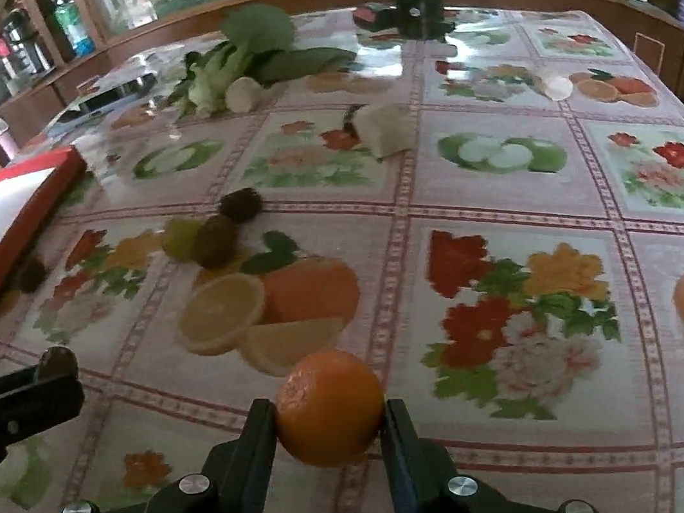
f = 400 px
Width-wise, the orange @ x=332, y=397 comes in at 1.2in.
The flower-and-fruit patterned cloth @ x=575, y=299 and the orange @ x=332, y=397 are 4.8in apart.
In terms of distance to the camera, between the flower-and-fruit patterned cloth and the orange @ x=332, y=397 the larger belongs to the flower-and-fruit patterned cloth.
